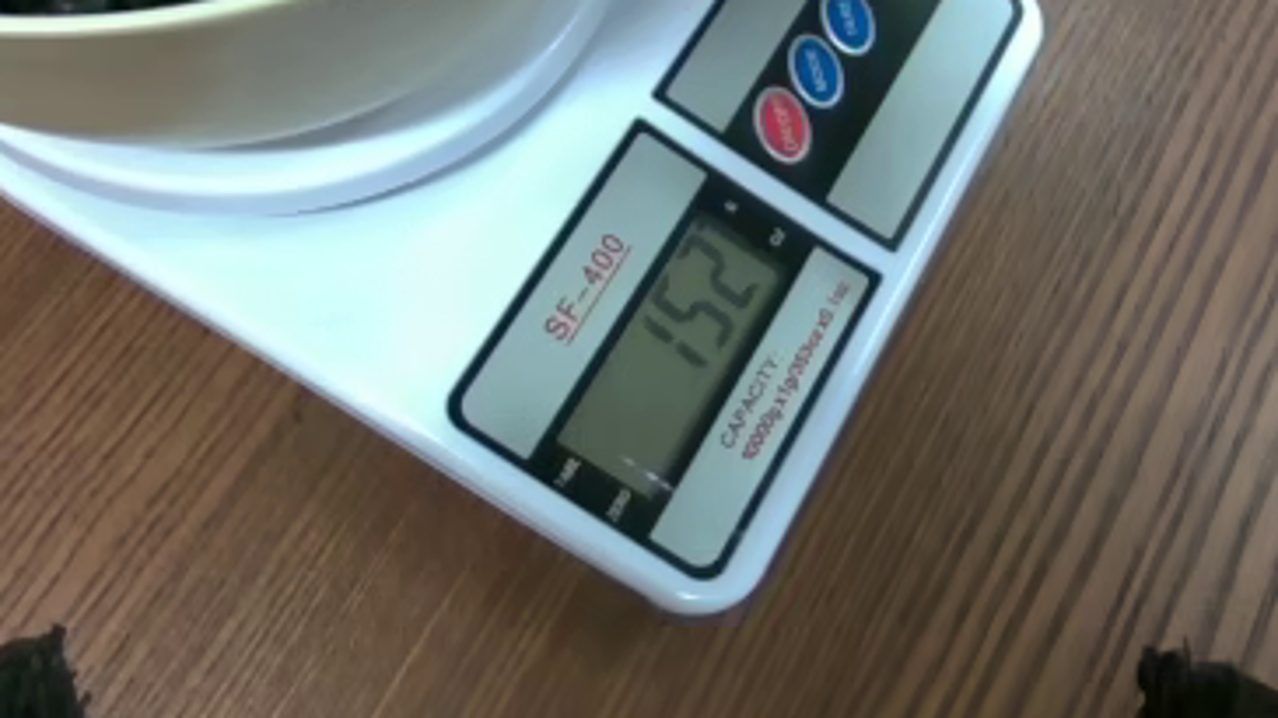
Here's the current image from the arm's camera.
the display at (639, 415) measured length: 50 millimeters
